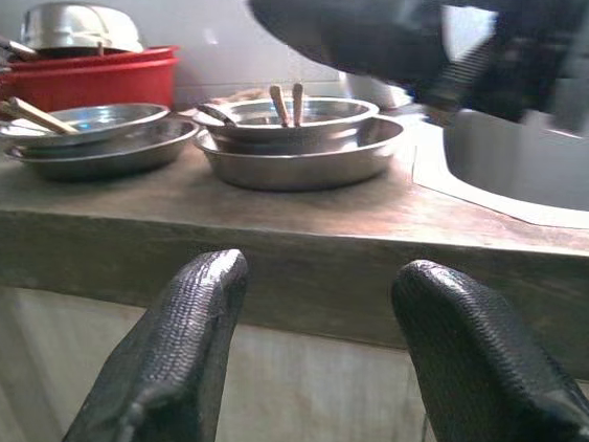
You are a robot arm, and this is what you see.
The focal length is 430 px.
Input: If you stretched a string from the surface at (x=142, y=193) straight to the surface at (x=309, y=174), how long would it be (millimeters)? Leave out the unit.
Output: 141
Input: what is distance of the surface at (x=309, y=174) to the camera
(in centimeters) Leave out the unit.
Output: 31.2
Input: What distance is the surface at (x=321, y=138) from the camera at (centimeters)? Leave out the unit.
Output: 31.6
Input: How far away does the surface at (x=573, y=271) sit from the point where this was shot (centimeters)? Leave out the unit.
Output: 21.8
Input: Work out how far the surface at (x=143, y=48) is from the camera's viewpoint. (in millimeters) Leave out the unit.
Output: 700
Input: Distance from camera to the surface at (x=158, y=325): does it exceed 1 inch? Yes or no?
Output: Yes.
